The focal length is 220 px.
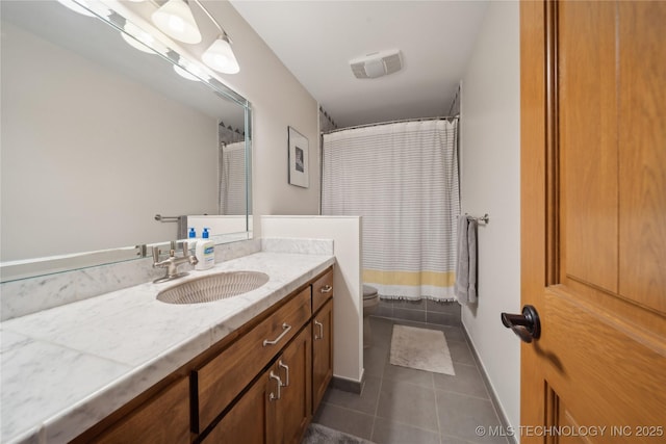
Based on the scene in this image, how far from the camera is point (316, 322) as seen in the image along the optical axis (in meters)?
1.08

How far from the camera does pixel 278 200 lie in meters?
1.71

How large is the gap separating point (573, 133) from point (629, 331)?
0.30 metres

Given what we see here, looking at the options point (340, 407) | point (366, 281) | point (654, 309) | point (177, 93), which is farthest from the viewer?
point (366, 281)

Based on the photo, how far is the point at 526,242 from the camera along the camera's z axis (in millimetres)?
488

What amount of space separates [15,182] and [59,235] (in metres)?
0.16

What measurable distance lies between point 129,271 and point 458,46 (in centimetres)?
230

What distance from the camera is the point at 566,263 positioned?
389 mm

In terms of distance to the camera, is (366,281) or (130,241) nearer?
(130,241)

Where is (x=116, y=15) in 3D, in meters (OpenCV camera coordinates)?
(-0.75, -0.72, 0.77)

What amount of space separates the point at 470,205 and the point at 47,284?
2.19 meters

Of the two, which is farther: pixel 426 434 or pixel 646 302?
pixel 426 434

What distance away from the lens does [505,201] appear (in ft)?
3.59

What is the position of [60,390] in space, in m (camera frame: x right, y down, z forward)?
(-0.39, 0.24, 0.32)

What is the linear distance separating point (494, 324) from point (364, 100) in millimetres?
2204

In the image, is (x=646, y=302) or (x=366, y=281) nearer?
(x=646, y=302)

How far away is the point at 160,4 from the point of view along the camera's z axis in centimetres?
87

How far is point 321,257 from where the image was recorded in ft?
4.14

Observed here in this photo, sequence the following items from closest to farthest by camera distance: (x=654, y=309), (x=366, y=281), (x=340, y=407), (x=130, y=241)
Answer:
(x=654, y=309) → (x=130, y=241) → (x=340, y=407) → (x=366, y=281)

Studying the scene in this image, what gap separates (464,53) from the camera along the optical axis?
1.65 metres

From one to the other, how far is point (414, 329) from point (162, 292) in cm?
202

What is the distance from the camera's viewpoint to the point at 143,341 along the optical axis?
44 cm

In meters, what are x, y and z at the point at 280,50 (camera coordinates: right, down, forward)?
(-0.39, -1.27, 1.64)
